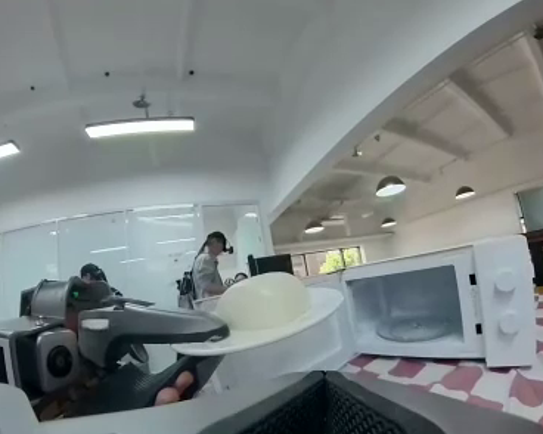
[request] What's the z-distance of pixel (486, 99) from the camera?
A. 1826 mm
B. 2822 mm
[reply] B. 2822 mm
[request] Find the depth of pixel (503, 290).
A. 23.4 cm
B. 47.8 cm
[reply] A. 23.4 cm
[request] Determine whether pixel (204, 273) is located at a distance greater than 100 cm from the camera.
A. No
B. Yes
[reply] B. Yes
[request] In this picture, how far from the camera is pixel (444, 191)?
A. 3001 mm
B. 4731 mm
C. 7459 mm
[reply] B. 4731 mm
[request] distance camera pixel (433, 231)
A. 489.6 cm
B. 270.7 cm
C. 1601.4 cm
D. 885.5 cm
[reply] A. 489.6 cm
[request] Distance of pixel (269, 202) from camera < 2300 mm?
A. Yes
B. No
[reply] B. No
